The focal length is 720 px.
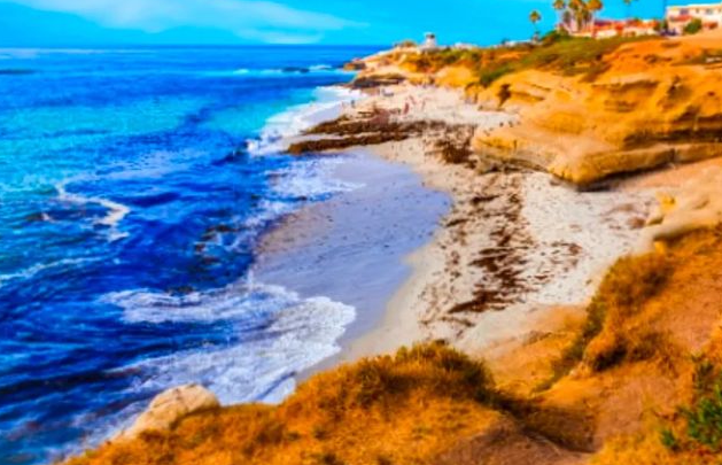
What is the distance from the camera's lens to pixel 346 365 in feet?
31.8

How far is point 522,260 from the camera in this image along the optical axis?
1838 centimetres

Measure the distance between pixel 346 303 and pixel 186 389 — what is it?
766cm

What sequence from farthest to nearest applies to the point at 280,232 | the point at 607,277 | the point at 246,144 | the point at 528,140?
the point at 246,144 → the point at 528,140 → the point at 280,232 → the point at 607,277

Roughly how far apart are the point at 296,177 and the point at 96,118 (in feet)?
112

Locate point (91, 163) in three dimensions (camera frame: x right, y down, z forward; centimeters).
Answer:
(-1477, -377, 3975)

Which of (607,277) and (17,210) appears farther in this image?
(17,210)

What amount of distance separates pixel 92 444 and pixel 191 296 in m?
6.93

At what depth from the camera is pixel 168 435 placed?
28.4 feet

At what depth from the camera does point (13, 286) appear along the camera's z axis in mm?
19097

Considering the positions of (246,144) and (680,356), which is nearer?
(680,356)

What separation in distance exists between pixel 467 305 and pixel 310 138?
3283 centimetres

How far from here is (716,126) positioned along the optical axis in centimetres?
2654

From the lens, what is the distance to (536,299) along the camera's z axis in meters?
15.6

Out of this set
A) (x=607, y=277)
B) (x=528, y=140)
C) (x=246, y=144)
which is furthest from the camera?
(x=246, y=144)

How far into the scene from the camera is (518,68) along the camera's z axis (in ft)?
187

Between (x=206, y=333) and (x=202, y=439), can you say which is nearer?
(x=202, y=439)

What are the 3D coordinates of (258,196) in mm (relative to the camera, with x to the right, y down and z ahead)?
(-4268, -1489, 30181)

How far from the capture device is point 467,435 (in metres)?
8.32

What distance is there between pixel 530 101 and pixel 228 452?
4294cm

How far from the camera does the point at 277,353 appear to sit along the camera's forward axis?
14.2 m

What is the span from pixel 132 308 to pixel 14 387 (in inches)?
165

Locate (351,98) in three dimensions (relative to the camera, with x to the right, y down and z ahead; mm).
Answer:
(-998, -14742, 78935)
